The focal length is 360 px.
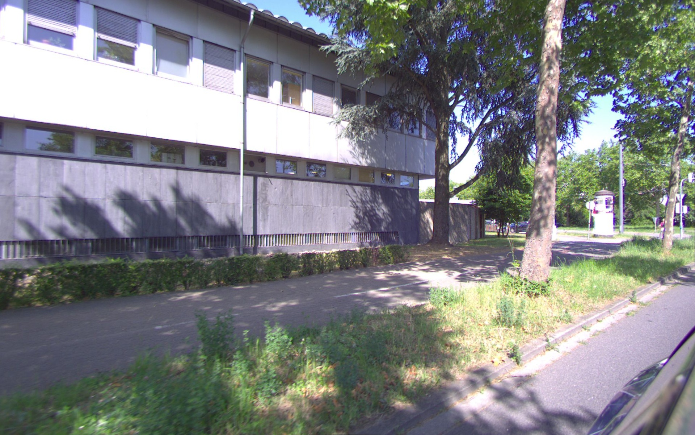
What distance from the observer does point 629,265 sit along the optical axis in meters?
10.1

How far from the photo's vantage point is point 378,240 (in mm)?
17933

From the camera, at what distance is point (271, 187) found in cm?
1422

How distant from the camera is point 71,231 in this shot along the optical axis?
33.7 ft

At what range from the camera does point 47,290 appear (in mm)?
6032

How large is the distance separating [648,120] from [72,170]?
1866 cm

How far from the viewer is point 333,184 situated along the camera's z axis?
1620 centimetres

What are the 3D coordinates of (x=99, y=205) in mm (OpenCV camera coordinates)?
(-7254, -215, 10684)

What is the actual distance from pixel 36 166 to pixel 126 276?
576 centimetres

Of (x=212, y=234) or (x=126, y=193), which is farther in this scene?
(x=212, y=234)

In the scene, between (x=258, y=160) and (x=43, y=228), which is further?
(x=258, y=160)

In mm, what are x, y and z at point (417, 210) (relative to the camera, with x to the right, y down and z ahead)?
(4140, -168, 19804)

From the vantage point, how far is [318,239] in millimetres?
15763

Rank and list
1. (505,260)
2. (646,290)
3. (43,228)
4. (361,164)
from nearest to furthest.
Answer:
(646,290), (43,228), (505,260), (361,164)

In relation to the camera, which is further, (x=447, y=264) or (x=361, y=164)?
(x=361, y=164)

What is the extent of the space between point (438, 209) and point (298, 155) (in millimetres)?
6983

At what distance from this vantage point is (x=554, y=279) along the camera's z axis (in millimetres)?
7017

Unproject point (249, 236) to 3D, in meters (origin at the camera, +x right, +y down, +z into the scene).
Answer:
(-3.56, 0.86, 13.69)

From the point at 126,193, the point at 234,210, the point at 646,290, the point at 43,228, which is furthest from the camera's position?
the point at 234,210

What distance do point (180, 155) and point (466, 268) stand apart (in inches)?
397

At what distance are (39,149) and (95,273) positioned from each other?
19.0ft

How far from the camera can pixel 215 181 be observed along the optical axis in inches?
506

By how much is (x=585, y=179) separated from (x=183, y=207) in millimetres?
76700
